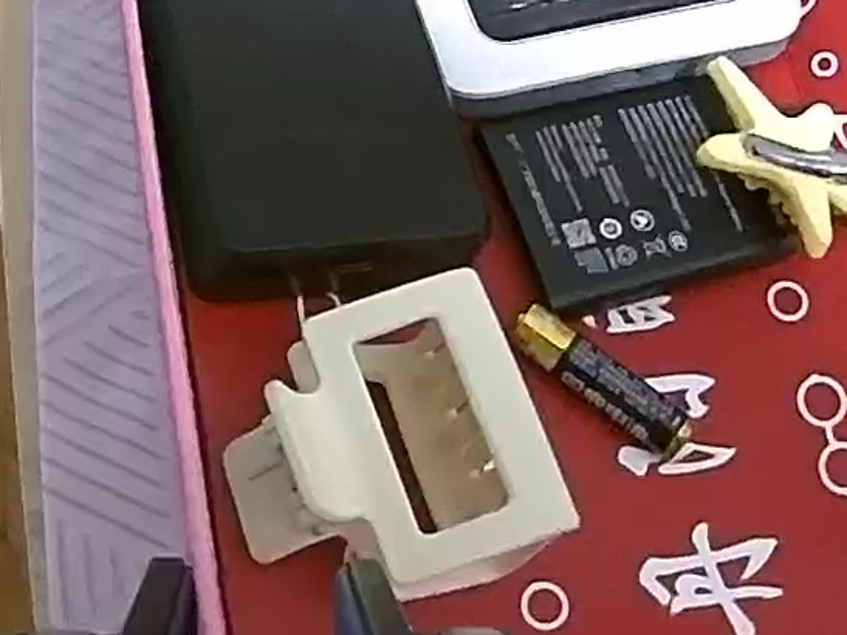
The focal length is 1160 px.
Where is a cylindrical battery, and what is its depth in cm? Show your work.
Location: (604, 392)
Edges: (518, 319), (681, 442)
Apparent size = √((681 − 518)² + (442 − 319)²) = 204 px
Real size ≈ 4.2 cm
Depth = focal length × real size / apparent size = 1160 × 4.2 / 204 = 23.9 cm
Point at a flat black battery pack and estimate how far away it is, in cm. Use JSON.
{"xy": [604, 199], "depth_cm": 23.8}
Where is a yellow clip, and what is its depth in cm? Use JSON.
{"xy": [805, 160], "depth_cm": 23.2}
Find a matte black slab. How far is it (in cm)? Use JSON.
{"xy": [302, 106], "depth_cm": 23.2}
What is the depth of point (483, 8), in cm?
25.4
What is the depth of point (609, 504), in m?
0.22
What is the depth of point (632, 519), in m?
0.22
